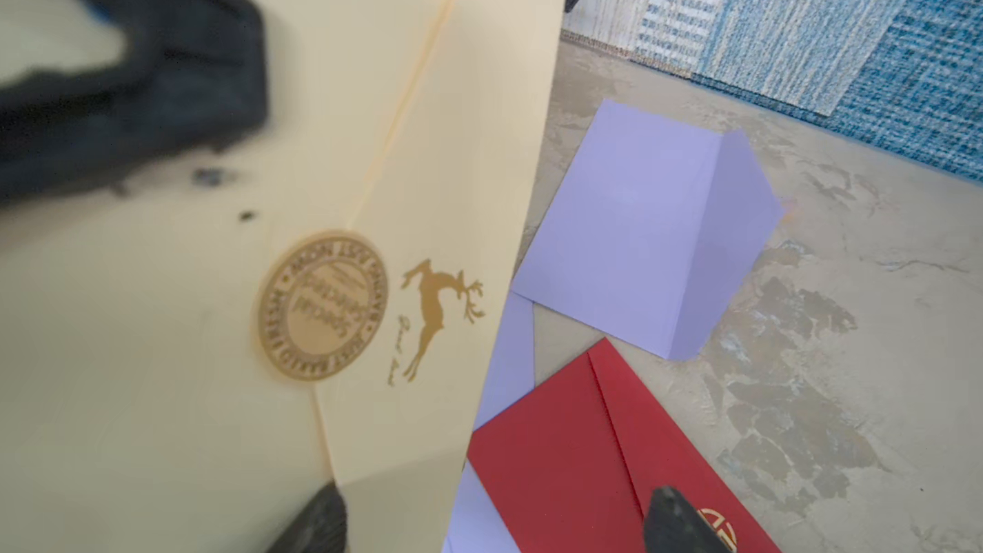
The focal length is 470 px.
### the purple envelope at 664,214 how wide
15.1cm

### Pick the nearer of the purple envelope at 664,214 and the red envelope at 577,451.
The red envelope

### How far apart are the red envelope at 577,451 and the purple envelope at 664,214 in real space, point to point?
19.0cm

